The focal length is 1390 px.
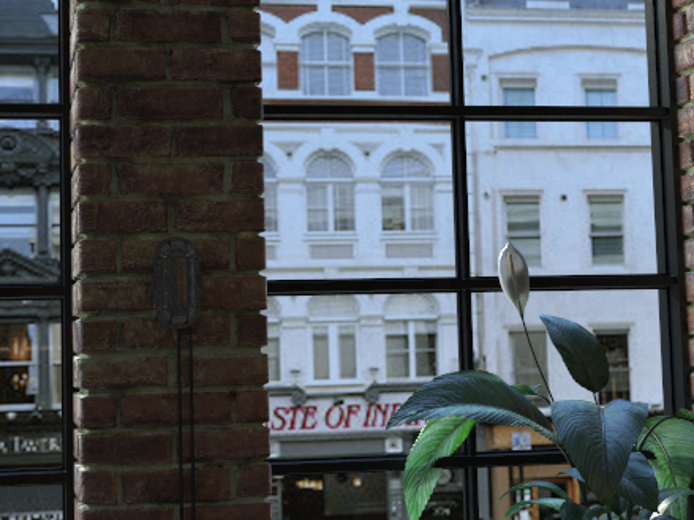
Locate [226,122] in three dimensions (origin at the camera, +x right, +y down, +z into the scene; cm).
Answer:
(-21, -24, 240)

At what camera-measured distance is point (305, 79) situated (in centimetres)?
273

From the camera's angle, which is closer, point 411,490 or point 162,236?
point 162,236

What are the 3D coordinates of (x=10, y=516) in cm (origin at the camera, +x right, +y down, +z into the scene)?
(-62, 47, 254)

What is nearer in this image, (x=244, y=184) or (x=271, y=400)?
(x=244, y=184)

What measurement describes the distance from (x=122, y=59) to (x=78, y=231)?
30 centimetres

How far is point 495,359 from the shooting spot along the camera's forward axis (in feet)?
9.13

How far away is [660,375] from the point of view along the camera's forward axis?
2.86 metres

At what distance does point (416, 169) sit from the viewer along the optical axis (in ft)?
9.08

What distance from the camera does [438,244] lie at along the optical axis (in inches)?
109

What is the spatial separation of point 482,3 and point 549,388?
0.78 m

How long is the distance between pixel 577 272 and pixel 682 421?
0.35m

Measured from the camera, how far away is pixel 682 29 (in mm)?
2829

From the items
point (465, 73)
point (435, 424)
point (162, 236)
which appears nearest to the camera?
point (162, 236)

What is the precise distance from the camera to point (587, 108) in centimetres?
282

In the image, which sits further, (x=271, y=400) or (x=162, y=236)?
(x=271, y=400)

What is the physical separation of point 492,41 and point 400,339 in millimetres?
628

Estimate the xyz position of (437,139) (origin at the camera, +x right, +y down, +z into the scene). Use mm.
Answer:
(177, -240, 2783)

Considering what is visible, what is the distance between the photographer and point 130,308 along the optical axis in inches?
91.6

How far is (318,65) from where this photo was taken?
273cm

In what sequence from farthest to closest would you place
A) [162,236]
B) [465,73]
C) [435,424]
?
[465,73] → [435,424] → [162,236]

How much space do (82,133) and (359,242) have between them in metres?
0.65

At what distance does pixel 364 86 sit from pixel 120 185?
2.06ft
